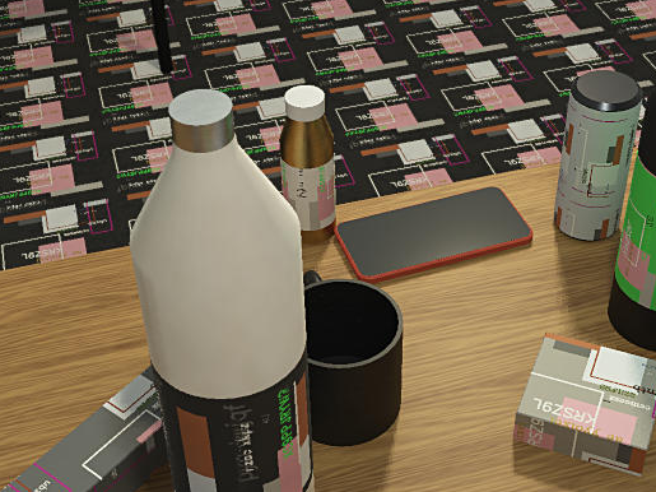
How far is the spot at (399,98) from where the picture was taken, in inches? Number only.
93.3
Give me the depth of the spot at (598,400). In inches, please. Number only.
30.0
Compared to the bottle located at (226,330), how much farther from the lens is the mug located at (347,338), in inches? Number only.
9.8
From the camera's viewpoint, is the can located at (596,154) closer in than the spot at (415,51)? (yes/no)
yes
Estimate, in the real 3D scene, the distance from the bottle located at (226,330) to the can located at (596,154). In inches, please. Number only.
15.9
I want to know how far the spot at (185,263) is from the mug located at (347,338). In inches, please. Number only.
11.3
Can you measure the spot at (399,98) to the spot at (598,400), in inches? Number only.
65.3
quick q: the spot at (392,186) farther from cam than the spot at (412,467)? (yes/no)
yes
